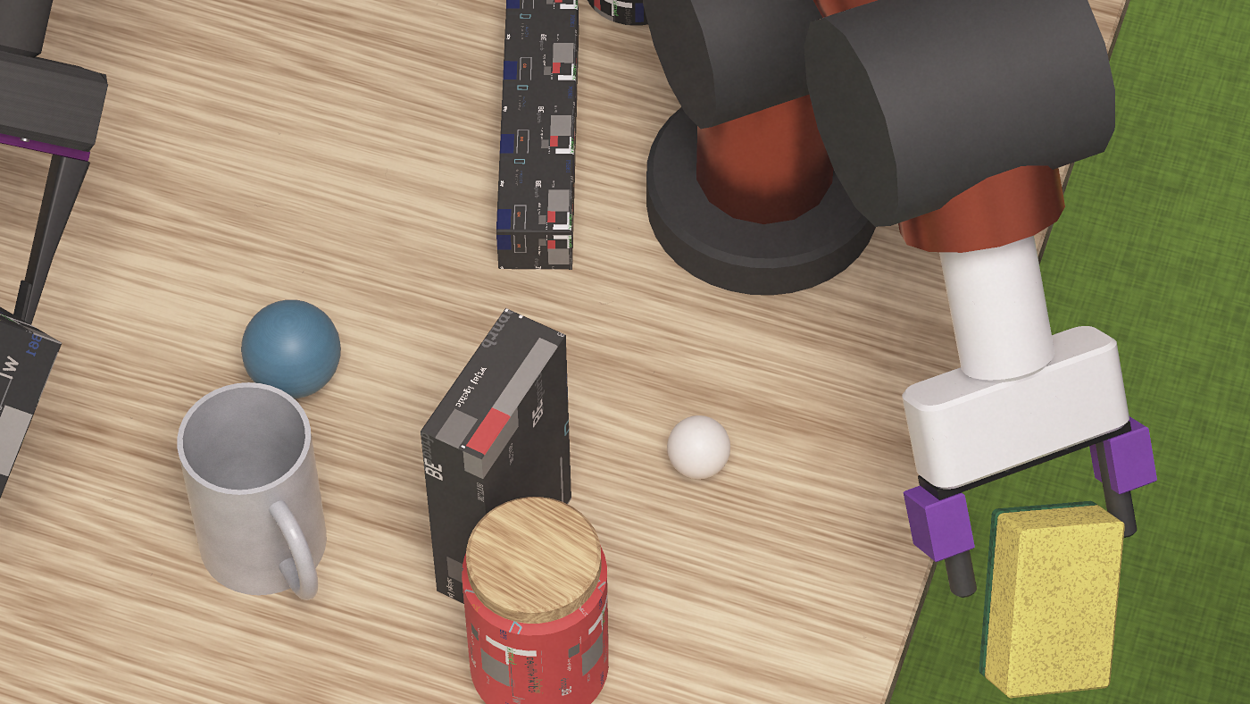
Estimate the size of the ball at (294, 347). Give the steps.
Actual size ≈ 5.5 cm
Edge pixels: (246, 328), (336, 365)
Apparent size = sqrt((336 - 246)^2 + (365 - 328)^2) = 97 px
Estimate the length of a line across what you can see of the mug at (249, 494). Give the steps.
Actual size ≈ 7.0 cm
Edge pixels: (189, 504), (319, 484)
Apparent size = sqrt((319 - 189)^2 + (504 - 484)^2) = 132 px
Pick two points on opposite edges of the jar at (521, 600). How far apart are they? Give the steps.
Actual size ≈ 7.4 cm
Edge pixels: (465, 602), (607, 599)
Apparent size = sqrt((607 - 465)^2 + (602 - 599)^2) = 142 px
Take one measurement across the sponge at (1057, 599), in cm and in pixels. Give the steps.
Actual size ≈ 6.8 cm
Edge pixels: (985, 594), (1116, 604)
Apparent size = sqrt((1116 - 985)^2 + (604 - 594)^2) = 131 px
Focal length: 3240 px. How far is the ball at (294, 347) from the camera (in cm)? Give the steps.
Distance = focal length * actual size / apparent size = 3240 * 5.5 / 97 = 183.7 cm
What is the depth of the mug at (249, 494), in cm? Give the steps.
Distance = focal length * actual size / apparent size = 3240 * 7.0 / 132 = 171.8 cm
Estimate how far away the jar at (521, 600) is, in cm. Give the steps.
Distance = focal length * actual size / apparent size = 3240 * 7.4 / 142 = 168.8 cm
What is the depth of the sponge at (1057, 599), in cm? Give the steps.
Distance = focal length * actual size / apparent size = 3240 * 6.8 / 131 = 168.2 cm
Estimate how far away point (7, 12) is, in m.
1.699
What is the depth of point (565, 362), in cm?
171.2
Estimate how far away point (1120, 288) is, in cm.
281.7
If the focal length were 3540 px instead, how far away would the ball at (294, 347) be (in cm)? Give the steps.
Distance = focal length * actual size / apparent size = 3540 * 5.5 / 97 = 200.7 cm
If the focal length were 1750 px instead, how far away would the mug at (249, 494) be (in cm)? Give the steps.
Distance = focal length * actual size / apparent size = 1750 * 7.0 / 132 = 92.8 cm
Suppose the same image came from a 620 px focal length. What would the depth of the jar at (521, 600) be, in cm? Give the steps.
Distance = focal length * actual size / apparent size = 620 * 7.4 / 142 = 32.3 cm
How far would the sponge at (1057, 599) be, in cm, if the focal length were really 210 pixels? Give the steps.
Distance = focal length * actual size / apparent size = 210 * 6.8 / 131 = 10.9 cm
